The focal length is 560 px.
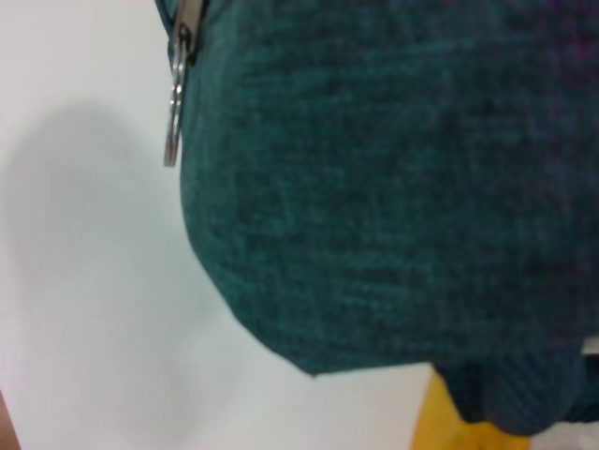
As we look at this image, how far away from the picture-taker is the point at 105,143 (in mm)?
287

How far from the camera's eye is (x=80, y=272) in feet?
0.890

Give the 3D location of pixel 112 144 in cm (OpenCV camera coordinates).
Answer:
(-9.7, -4.1, 28.5)

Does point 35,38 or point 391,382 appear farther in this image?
point 35,38

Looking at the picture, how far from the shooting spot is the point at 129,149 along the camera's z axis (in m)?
0.282

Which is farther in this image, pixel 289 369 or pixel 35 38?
pixel 35 38

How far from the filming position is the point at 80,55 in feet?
1.005

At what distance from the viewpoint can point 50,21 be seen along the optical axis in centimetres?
31.9

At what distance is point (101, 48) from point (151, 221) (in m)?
0.105

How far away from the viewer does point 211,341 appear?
24.6 centimetres

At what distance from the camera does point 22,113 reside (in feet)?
1.003

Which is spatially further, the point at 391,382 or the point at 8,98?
the point at 8,98

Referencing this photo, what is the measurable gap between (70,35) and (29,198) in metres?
0.093

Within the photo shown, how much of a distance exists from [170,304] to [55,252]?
6.8cm

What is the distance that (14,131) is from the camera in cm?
30.4

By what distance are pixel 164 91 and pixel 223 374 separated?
143 millimetres

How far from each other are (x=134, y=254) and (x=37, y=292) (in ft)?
0.171

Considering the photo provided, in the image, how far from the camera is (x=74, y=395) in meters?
0.256

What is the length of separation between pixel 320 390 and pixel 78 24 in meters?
0.234

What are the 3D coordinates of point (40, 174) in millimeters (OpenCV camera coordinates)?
(-135, -27, 292)

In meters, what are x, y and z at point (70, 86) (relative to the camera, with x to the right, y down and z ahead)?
(-0.124, -0.074, 0.302)
